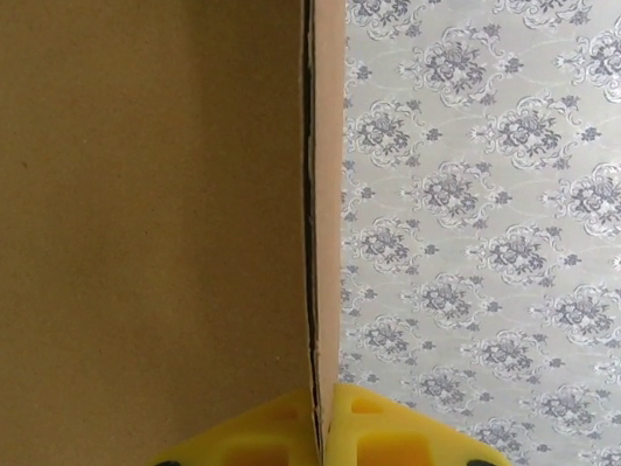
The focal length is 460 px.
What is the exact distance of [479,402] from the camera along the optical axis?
50.9cm

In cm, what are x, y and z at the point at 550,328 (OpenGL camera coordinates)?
(24.1, -9.6, -45.1)

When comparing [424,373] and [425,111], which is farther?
[424,373]

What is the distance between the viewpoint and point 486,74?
0.39m

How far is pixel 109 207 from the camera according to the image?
0.430 feet

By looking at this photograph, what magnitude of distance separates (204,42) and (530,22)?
347mm

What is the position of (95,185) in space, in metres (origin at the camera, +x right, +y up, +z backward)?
(-0.061, 0.014, -0.130)

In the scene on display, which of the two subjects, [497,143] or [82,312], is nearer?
[82,312]

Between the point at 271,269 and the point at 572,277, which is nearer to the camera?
the point at 271,269

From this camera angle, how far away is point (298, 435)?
71 millimetres

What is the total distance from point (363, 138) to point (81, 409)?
0.36 m

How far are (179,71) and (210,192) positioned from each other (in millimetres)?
32

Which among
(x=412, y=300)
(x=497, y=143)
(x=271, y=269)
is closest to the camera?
(x=271, y=269)

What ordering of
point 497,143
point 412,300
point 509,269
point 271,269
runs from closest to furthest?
point 271,269, point 497,143, point 509,269, point 412,300

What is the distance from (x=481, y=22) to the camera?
1.238 feet

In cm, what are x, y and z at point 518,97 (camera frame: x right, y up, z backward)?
(17.9, 11.6, -38.8)

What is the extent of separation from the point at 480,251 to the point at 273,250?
37.2 cm

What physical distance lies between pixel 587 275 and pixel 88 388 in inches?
16.94

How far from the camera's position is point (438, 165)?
43.1 centimetres

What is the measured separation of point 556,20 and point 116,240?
0.38 meters

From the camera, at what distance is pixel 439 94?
408 millimetres

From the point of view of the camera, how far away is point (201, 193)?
12.4 centimetres

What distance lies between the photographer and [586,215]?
1.320 ft
